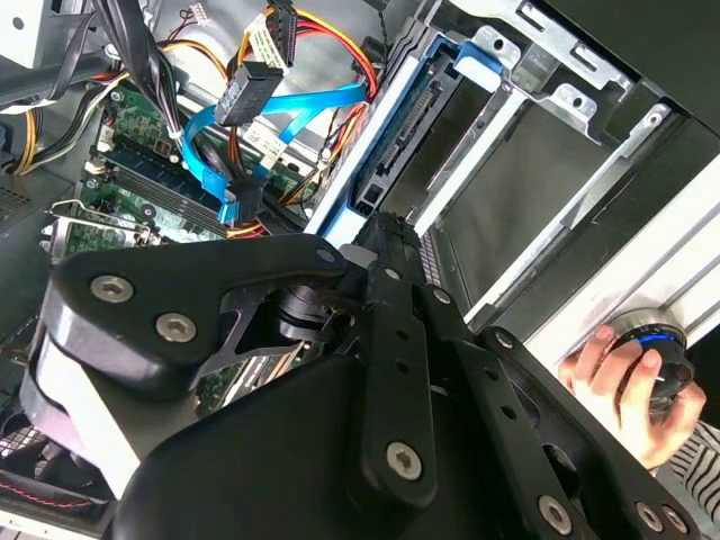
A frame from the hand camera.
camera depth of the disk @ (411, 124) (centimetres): 17.0
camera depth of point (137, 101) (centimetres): 29.9
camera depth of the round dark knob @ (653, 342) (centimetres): 37.6
